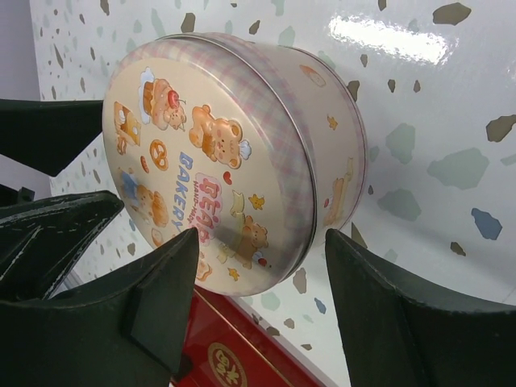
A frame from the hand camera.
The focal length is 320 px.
lens-to-tin located at <226, 153> distance: 12.9 cm.
sideways offset of the tin located at <226, 153> from fingertips: 1.4 cm to the left.
